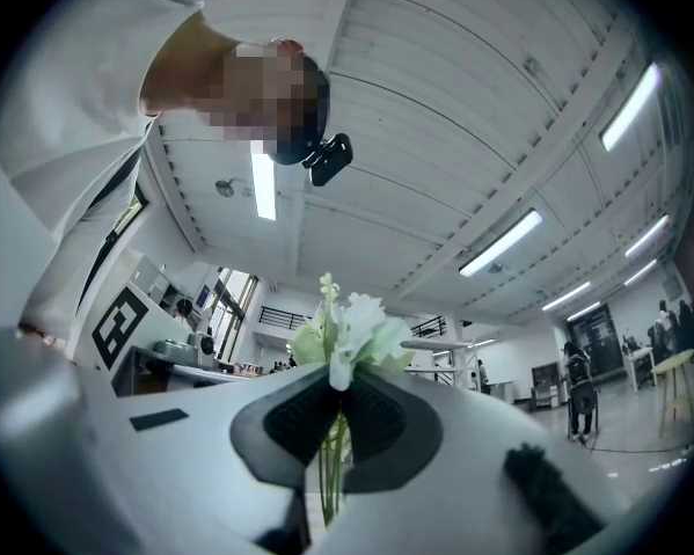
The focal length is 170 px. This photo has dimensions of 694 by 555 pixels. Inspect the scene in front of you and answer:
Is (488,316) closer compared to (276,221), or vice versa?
(276,221)

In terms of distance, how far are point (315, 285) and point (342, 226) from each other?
1.296m

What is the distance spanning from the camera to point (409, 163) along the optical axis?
4.721 feet

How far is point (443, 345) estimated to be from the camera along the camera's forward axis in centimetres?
274.5

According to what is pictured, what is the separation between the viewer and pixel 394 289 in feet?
11.270

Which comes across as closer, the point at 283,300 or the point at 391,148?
the point at 391,148

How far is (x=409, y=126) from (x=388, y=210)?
91.8cm

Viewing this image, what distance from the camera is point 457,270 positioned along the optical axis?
8.927 ft

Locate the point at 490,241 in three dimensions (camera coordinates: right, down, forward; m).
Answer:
(2.042, -0.503, 2.045)

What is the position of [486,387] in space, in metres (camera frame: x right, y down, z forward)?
(2.700, 2.149, 2.530)

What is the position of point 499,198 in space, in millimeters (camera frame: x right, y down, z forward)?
(1644, -839, 1419)

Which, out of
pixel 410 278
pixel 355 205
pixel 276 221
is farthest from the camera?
pixel 410 278

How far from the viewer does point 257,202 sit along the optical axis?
152.2 centimetres

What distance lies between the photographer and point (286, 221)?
2.234 meters

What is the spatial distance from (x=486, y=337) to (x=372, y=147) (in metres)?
6.148

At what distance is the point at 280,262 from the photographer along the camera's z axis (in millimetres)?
3075

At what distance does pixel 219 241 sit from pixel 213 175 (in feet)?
4.569

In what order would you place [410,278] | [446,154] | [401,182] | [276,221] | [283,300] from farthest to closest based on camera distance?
[283,300] → [410,278] → [276,221] → [401,182] → [446,154]

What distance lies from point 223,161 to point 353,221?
5.640ft

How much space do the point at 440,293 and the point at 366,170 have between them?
2.941 metres

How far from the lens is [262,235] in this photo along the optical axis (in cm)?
249.2

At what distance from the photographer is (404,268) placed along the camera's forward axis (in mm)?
2828

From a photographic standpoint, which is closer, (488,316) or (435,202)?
(435,202)
